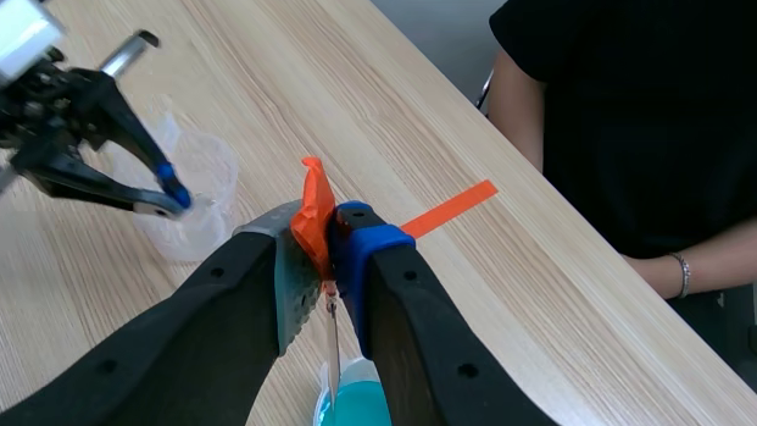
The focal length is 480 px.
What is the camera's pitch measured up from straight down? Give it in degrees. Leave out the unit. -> 33
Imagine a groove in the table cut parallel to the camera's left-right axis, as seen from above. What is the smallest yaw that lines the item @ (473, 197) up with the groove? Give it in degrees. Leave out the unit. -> 35
